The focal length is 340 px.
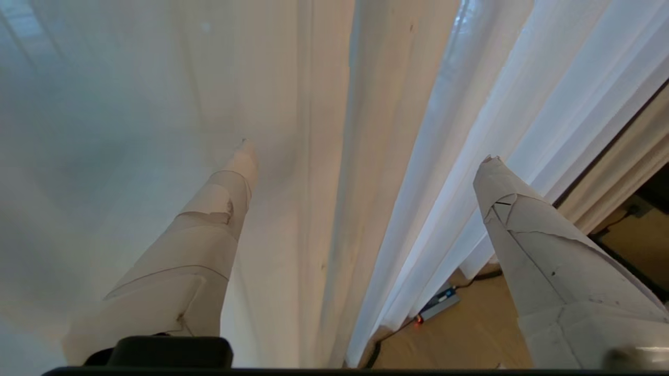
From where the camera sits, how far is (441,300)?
4.765 ft

